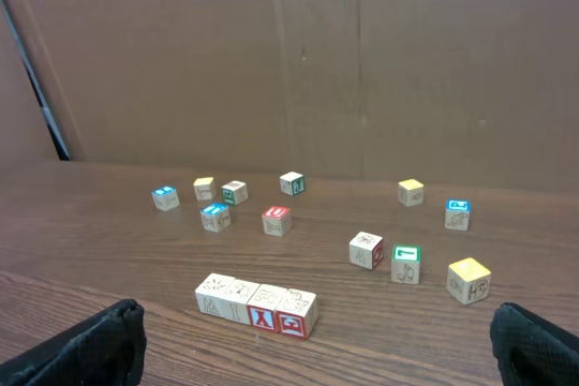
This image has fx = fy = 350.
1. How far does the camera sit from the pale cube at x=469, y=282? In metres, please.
0.333 m
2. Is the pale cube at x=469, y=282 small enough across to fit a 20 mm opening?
no
